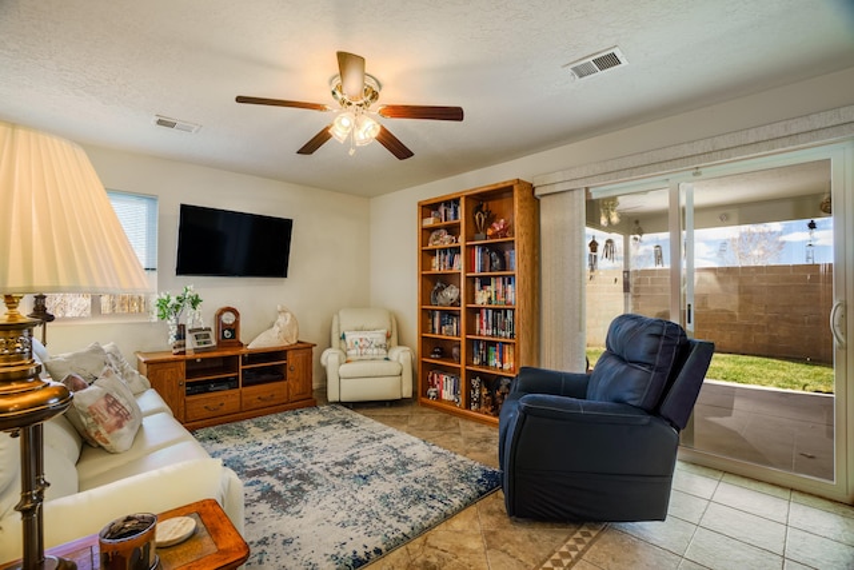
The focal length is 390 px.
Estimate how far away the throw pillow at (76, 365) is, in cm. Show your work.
Opposite edges: (50, 376), (107, 358)
Real size ~ 34.1 cm
Apparent size = sqrt((107 - 50)**2 + (376 - 358)**2) = 60 px
Depth = focal length * real size / apparent size = 390 * 34.1 / 60 = 221.7 cm
